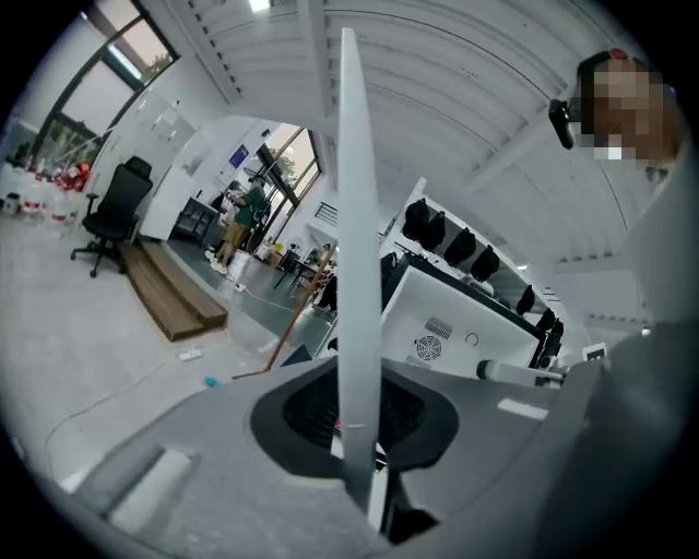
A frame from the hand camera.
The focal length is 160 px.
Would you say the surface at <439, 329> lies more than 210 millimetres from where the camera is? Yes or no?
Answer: Yes.
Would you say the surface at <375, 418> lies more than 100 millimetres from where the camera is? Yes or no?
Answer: No.
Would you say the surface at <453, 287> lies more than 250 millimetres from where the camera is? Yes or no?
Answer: Yes.
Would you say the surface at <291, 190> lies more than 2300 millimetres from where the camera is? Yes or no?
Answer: Yes.
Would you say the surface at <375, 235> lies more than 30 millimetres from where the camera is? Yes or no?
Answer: Yes.
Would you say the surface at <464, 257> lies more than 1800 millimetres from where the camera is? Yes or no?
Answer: No.
